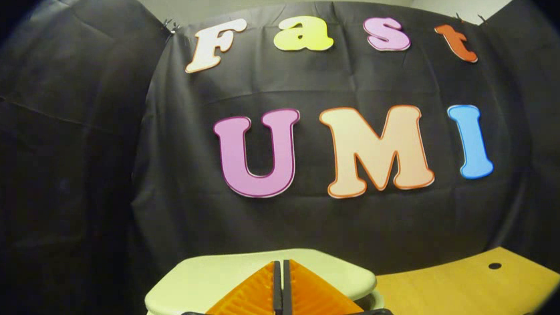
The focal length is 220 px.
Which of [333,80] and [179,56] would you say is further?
[179,56]

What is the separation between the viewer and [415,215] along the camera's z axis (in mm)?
537

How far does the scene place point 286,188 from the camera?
24.93 inches

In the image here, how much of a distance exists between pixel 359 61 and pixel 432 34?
1.397 ft

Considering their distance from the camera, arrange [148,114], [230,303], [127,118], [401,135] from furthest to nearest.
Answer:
[148,114] > [127,118] > [401,135] > [230,303]

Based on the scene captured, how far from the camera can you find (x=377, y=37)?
64.4 cm

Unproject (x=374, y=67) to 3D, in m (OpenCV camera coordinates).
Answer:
(0.325, -0.358, 0.627)

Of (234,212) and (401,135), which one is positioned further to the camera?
(234,212)

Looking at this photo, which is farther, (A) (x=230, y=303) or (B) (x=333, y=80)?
(B) (x=333, y=80)

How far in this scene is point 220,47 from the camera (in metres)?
0.763

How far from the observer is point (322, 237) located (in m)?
0.613

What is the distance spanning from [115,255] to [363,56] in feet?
4.015

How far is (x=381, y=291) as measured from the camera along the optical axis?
0.441 metres

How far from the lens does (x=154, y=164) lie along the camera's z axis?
0.738 m

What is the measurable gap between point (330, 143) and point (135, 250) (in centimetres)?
86.7

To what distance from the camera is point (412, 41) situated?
1.966 feet

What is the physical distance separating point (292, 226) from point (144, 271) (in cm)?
67.2

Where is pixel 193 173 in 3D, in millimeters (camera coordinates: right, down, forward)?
(-310, 63, 718)

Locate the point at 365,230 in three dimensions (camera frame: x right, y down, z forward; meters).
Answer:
(0.260, 0.251, 0.579)

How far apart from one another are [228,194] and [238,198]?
0.036 meters

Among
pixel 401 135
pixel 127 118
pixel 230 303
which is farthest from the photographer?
pixel 127 118

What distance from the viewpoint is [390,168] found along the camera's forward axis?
22.27 inches

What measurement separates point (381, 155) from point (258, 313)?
59.5 centimetres
